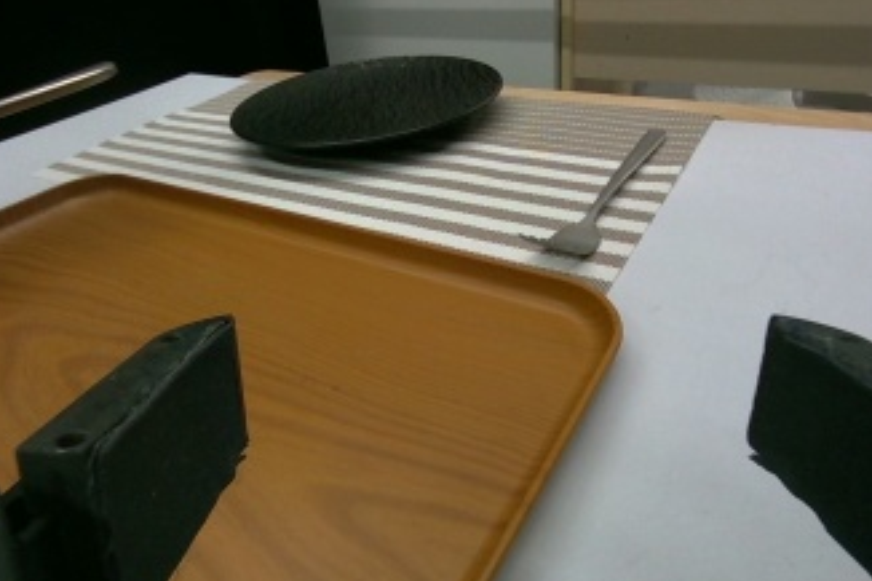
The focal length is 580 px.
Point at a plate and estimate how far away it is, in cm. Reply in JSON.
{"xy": [354, 105], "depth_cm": 46.7}
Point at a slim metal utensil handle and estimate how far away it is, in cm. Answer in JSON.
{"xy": [651, 140], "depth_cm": 36.8}
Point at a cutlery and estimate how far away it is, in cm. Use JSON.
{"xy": [576, 239], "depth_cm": 28.2}
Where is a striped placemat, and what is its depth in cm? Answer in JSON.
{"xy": [501, 180], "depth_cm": 34.7}
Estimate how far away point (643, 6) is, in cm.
130.8
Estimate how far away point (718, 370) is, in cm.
20.5
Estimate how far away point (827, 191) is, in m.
0.299
